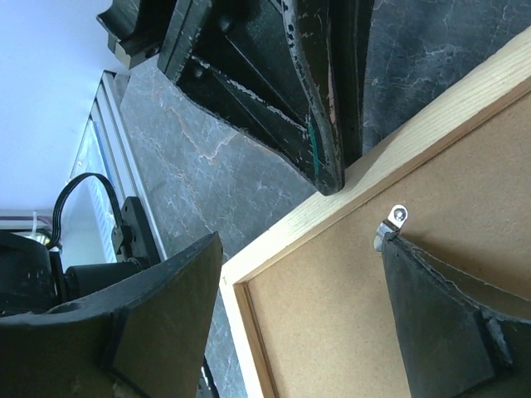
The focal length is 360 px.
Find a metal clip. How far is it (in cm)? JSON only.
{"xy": [391, 224], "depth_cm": 15.4}
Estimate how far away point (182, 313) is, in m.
0.10
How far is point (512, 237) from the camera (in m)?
0.12
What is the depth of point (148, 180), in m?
0.36
